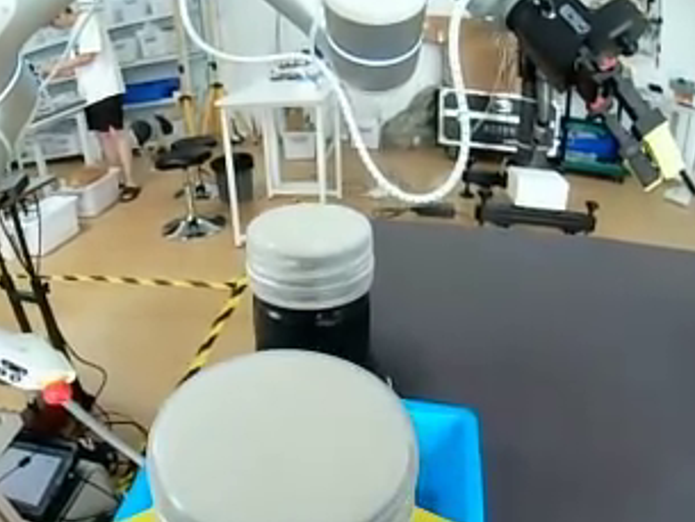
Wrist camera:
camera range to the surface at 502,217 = 8 feet
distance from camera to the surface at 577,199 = 10 feet
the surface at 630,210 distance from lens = 10 feet
